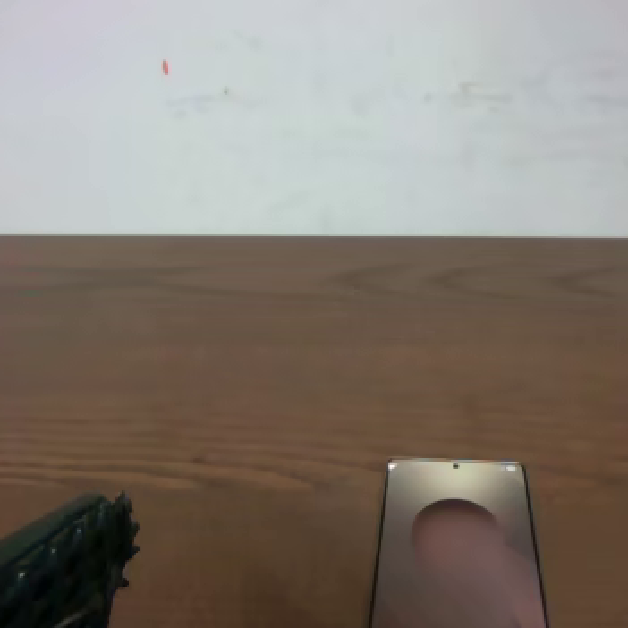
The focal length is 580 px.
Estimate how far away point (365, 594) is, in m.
0.264
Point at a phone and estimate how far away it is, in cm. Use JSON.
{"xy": [455, 591], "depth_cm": 25.6}
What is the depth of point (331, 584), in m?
0.269
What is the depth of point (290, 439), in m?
0.350
